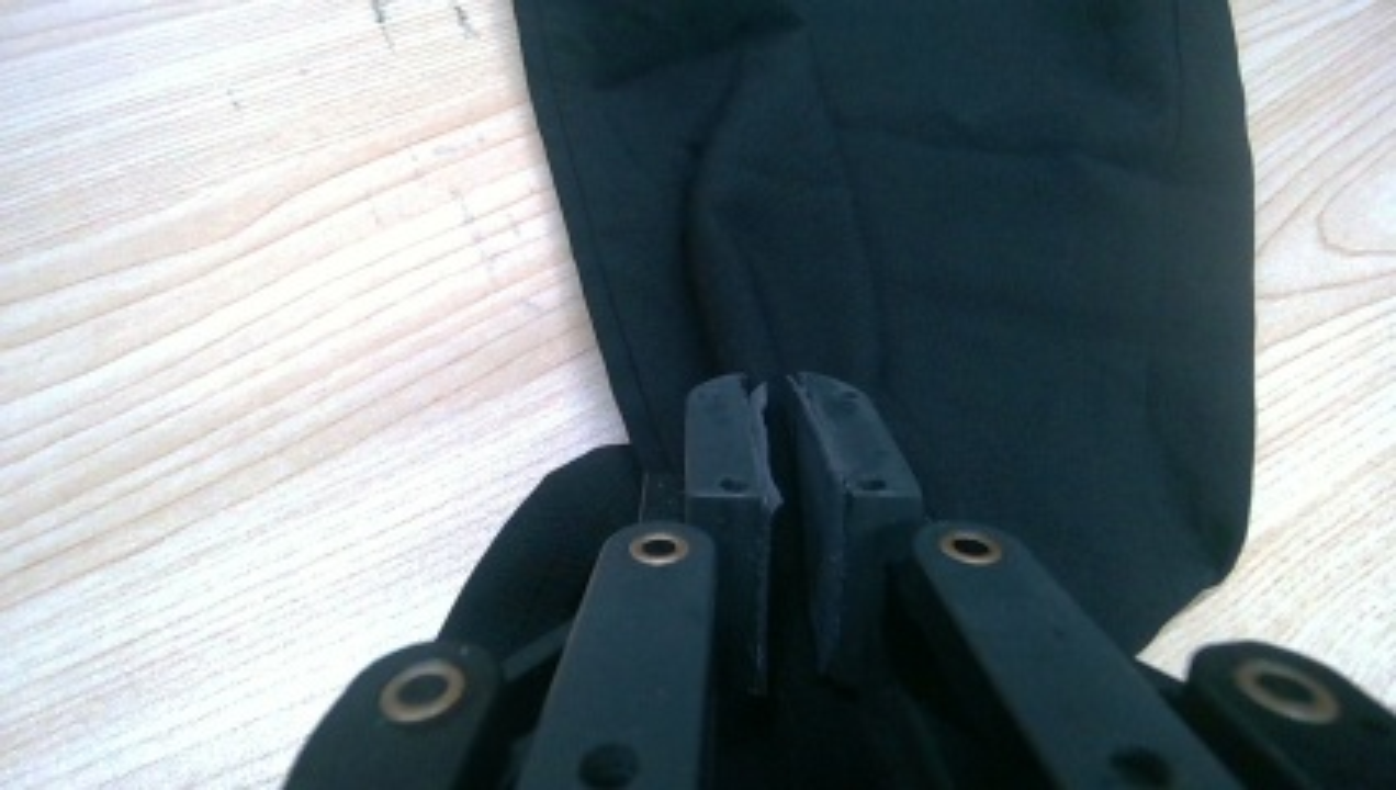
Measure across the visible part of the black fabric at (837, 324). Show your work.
Actual size ≈ 13.3 cm
Edges: (597, 324), (1252, 324)
Apparent size = 1252 - 597 = 655 px
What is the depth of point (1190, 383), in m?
0.133
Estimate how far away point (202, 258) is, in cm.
16.0
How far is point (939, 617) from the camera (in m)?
0.065
